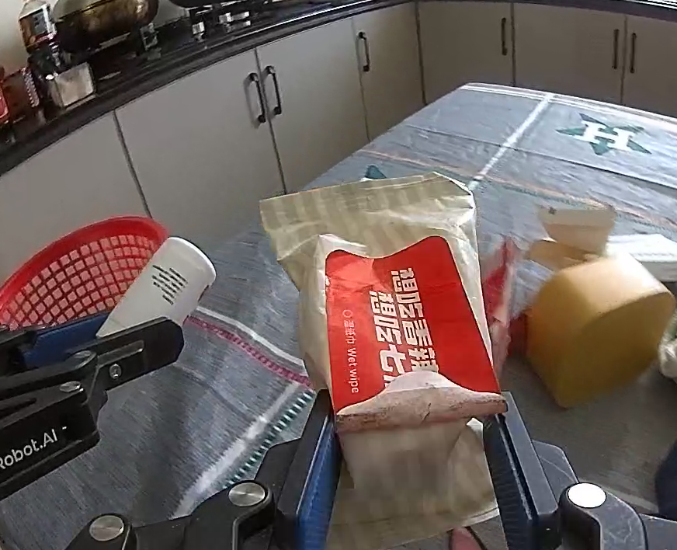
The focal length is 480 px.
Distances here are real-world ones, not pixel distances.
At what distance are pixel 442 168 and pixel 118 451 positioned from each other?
34.2cm

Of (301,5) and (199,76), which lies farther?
(301,5)

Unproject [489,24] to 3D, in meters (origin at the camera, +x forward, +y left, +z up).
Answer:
(1.356, -0.471, 0.832)

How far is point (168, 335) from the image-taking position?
0.185 m

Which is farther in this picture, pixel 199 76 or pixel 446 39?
pixel 446 39

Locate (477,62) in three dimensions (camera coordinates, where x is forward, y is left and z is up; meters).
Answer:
(1.464, -0.454, 0.732)

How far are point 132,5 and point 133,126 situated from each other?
358mm

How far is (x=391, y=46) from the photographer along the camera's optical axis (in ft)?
4.715

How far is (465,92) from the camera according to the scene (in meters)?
0.576

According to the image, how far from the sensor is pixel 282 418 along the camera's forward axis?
0.745 ft

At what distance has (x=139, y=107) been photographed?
0.848 m

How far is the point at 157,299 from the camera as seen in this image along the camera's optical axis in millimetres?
190

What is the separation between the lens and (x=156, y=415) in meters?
0.240

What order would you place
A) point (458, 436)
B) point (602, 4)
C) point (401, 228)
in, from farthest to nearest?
point (602, 4), point (401, 228), point (458, 436)

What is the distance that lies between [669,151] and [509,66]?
116.8 centimetres

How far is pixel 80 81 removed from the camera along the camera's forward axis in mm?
758

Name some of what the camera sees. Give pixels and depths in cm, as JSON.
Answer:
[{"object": "wet-wipe packet", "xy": [395, 303], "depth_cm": 12.9}, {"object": "yellow tape roll", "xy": [597, 326], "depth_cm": 17.3}]

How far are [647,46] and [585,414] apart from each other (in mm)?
1383
